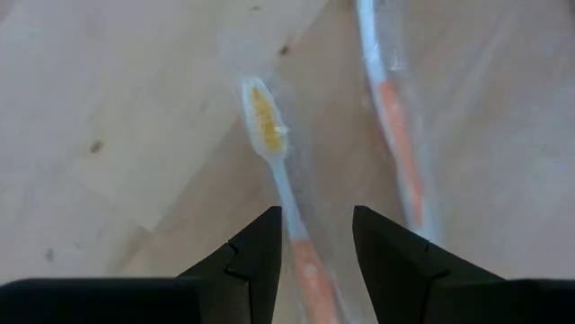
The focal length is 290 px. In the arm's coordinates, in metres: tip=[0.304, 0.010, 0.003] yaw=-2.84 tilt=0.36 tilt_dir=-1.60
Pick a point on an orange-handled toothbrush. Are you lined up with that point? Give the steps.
Orange-handled toothbrush: pixel (273, 162)
Where the gripper would land: (310, 210)
Error right in the picture ~ -0.016 m
Error up in the picture ~ 0.020 m
Picture right, in the arm's axes = (cos(yaw), sin(yaw)) = (cos(-2.84), sin(-2.84)) = (-0.955, -0.297)
Picture up, in the arm's axes = (-sin(yaw), cos(yaw)) = (0.297, -0.955)
Move = error right * picture right + error up * picture up = -0.016 * (-0.955, -0.297) + 0.020 * (0.297, -0.955) = (0.021, -0.014) m
New position = tip + move = (0.304, 0.010) + (0.021, -0.014) = (0.325, -0.004) m
Distance to move = sqrt(0.021**2 + (-0.014)**2) = 0.025 m
Lined up (within 0.02 m)? 0.025 >= 0.02, so no
